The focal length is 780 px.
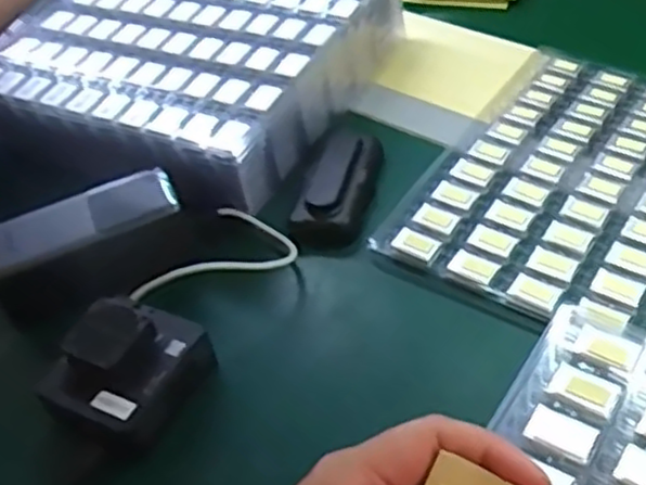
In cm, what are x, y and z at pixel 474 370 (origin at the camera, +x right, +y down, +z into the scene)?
(9.2, 7.7, 47.4)

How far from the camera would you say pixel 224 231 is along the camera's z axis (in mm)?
564

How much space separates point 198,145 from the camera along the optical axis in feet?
1.79

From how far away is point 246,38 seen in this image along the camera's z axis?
2.028 ft

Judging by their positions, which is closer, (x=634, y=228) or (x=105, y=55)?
(x=634, y=228)

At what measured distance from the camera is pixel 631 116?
0.58 m

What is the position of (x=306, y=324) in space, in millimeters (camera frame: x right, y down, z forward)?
(-10, 53, 510)

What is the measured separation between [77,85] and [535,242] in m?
0.36

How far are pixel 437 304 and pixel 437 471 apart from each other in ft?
0.73

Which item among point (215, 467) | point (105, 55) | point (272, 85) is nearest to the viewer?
point (215, 467)

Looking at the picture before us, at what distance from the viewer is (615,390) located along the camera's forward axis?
0.36 meters

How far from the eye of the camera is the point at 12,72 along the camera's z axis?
0.64 meters

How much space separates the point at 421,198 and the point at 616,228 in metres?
0.13

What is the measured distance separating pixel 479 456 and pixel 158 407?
0.23 m

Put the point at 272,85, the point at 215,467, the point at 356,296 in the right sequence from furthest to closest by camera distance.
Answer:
the point at 272,85 > the point at 356,296 > the point at 215,467

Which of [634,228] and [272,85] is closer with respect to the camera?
[634,228]

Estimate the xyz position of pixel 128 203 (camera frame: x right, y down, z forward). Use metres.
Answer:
(-0.135, -0.028, 0.558)

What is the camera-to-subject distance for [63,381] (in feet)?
1.54

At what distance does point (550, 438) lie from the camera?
35.0 cm

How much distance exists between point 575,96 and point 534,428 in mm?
340

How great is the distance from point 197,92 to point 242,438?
256mm

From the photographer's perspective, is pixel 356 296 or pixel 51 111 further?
pixel 51 111

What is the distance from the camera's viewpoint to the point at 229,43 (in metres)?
0.62
